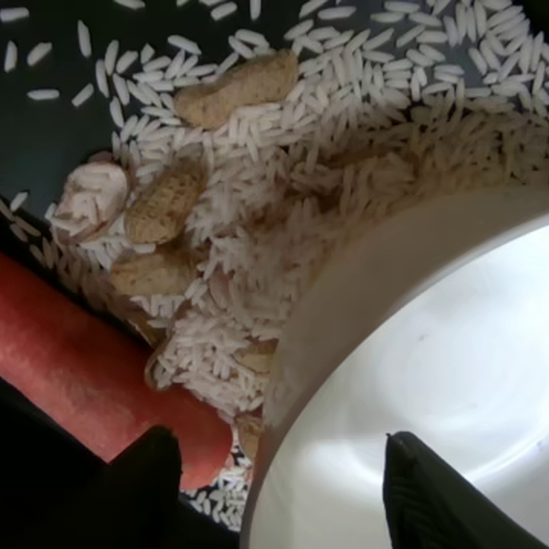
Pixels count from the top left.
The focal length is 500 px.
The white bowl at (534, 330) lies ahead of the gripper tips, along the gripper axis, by 38 millimeters.
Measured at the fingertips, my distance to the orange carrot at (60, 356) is 58 millimeters.
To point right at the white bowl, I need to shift 66 millimeters to the right and 3 millimeters up.
